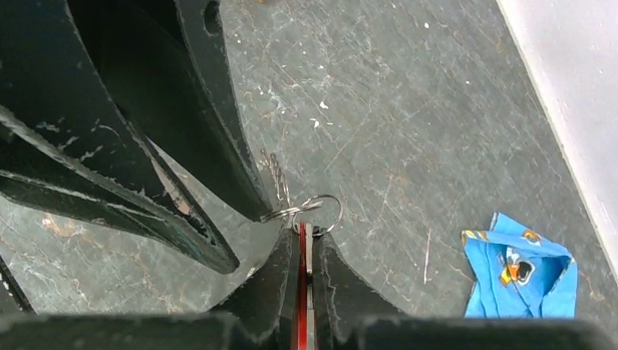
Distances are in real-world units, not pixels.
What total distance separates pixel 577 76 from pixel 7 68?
733 millimetres

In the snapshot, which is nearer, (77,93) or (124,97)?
(77,93)

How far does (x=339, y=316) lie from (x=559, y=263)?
2.028 ft

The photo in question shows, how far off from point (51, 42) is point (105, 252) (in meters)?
0.368

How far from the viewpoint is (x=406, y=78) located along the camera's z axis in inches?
22.26

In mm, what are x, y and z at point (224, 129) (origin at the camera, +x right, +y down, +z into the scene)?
(-25, -13, 131)

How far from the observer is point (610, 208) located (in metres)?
0.681

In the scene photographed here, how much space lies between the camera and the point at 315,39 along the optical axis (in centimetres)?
51.7

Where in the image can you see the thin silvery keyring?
(321, 211)

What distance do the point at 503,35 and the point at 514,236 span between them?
0.300m

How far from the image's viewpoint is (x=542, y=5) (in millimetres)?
633

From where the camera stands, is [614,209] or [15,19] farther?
[614,209]

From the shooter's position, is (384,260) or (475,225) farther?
(475,225)

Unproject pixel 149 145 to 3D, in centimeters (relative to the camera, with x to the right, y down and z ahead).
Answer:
(-4.3, -0.8, 11.7)

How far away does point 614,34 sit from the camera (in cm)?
57.6

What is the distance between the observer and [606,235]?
0.694 m

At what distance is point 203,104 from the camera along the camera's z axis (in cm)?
12.5

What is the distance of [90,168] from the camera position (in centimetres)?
9.6
